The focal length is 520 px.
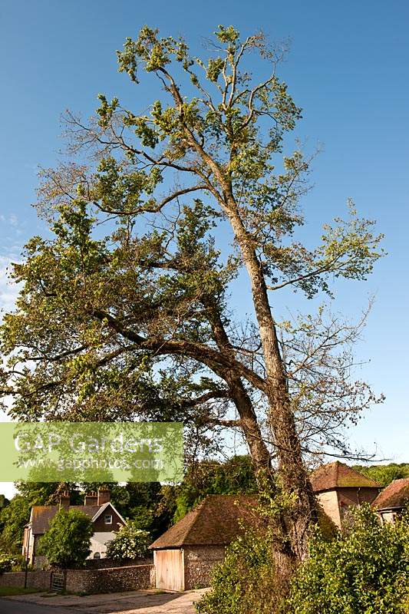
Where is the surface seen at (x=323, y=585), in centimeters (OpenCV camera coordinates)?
(180, 422, 785)

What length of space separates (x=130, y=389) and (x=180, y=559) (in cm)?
2155

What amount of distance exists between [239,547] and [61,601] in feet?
70.4

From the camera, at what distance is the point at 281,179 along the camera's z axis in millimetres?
13031

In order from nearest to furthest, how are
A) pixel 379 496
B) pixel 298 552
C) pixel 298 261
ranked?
pixel 298 552
pixel 298 261
pixel 379 496

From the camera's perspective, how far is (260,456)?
35.8 ft

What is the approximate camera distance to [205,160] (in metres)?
14.1

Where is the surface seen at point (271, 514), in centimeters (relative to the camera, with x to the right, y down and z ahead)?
(123, 383, 958)

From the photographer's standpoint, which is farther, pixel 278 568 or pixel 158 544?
pixel 158 544

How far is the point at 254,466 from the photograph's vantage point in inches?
429

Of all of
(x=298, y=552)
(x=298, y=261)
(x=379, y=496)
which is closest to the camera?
(x=298, y=552)

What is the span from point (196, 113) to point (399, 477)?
136ft

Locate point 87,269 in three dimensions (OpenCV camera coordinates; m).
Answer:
(-2.47, -0.80, 10.90)

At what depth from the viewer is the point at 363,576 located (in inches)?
291

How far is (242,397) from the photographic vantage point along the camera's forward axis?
11.8 m

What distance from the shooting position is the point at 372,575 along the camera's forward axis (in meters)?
7.35

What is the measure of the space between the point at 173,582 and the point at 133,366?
906 inches

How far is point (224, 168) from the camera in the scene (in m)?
13.8

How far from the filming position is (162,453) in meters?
11.9

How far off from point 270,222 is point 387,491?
23161 millimetres

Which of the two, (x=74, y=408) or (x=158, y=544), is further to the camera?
(x=158, y=544)

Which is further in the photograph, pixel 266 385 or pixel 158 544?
pixel 158 544

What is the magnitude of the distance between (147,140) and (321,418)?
863 cm
